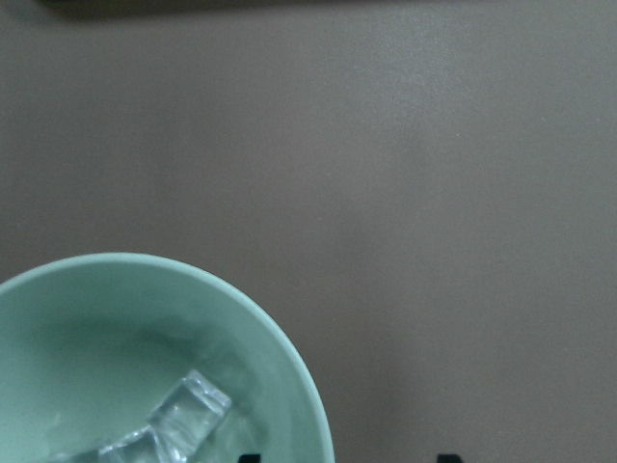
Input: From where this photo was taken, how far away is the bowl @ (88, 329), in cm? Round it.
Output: The depth is 17 cm.
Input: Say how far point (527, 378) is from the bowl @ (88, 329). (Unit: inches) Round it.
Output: About 7 in apart.
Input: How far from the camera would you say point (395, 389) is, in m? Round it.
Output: About 0.19 m from the camera.
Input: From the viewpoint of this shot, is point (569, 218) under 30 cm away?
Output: Yes.
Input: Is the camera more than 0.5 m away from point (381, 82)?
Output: No.
